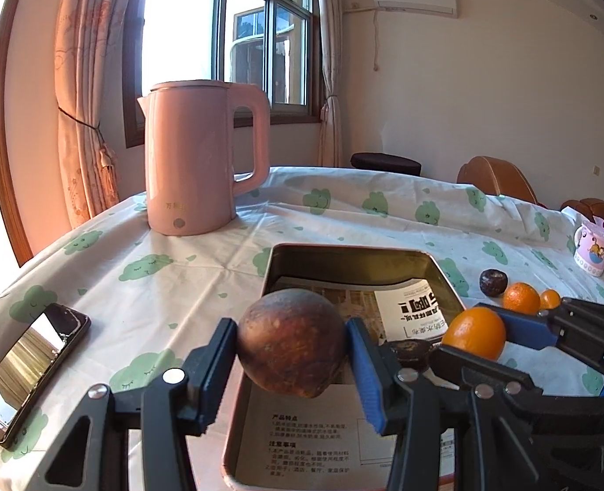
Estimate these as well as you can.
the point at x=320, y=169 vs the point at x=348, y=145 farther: the point at x=348, y=145
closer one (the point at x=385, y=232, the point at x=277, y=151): the point at x=385, y=232
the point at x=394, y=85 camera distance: 6.9 ft
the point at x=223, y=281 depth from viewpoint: 0.9 ft
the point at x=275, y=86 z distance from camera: 5.5 ft
